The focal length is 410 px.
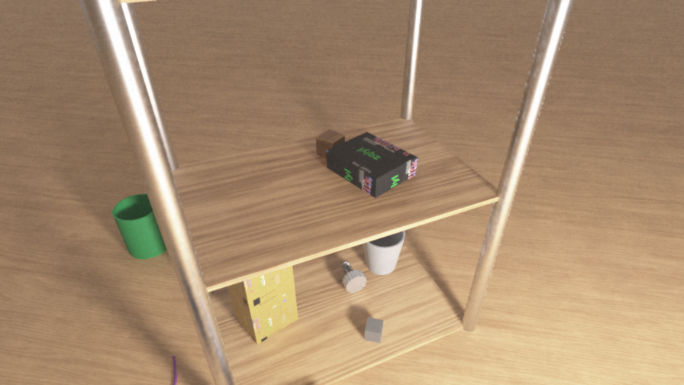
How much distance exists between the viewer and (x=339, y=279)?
734mm

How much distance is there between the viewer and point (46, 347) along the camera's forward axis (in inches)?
25.06

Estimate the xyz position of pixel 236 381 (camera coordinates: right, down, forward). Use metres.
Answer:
(-0.149, 0.266, 0.584)

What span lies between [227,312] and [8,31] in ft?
7.285

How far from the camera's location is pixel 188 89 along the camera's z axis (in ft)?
4.726

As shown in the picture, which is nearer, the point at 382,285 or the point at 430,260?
the point at 382,285

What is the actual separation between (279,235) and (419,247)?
0.422m

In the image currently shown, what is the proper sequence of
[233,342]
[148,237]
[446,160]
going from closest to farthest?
[446,160] → [233,342] → [148,237]

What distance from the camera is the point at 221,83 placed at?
1.483m

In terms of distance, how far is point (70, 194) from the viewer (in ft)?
3.127

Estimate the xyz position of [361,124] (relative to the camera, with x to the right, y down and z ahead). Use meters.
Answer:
(0.058, -0.202, 1.225)

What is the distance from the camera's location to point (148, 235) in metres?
0.760

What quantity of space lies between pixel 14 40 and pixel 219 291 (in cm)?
198.5

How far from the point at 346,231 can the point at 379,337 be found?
0.814 ft

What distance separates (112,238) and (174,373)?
36.2 centimetres

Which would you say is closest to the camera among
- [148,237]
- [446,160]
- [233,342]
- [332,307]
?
[446,160]

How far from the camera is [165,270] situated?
762 millimetres

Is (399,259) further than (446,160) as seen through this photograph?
Yes

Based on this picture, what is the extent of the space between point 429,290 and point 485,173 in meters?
0.420

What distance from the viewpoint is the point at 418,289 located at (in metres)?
0.714

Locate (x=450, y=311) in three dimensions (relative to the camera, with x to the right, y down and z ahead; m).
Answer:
(0.178, 0.194, 0.678)

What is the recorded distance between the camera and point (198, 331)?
409mm

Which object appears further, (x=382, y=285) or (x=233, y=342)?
(x=382, y=285)
